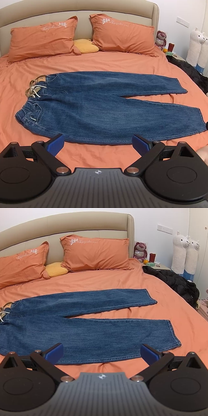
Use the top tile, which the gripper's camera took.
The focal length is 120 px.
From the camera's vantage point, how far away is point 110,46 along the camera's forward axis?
1006mm

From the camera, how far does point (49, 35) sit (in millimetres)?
817

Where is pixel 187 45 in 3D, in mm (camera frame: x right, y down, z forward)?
(1511, -1056, 1560)

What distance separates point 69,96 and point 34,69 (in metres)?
0.46

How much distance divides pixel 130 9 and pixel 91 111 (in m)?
1.29

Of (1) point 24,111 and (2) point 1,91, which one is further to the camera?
(2) point 1,91

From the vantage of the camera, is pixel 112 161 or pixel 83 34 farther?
pixel 83 34

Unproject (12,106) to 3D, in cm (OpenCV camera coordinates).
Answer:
(-44.6, 0.9, 46.0)

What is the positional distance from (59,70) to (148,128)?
0.63m

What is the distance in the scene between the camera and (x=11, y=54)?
0.77 metres

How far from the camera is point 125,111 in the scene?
513 millimetres

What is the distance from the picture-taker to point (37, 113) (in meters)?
0.43

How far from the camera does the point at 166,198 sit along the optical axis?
0.118ft

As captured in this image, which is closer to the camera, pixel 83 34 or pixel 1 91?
pixel 1 91

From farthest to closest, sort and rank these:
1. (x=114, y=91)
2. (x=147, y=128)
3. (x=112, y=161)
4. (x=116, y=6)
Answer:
(x=116, y=6), (x=114, y=91), (x=147, y=128), (x=112, y=161)

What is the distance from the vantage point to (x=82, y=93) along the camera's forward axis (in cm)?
53.0

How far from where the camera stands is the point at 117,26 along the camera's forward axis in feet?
3.17

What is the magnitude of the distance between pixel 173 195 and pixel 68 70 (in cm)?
77.4

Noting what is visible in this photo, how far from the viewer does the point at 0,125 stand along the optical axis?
1.197ft

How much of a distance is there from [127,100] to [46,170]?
529mm

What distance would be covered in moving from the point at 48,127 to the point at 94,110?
0.20 metres

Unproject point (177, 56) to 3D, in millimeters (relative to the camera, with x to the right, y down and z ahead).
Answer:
(1097, -714, 1422)

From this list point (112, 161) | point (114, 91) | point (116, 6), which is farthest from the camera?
point (116, 6)
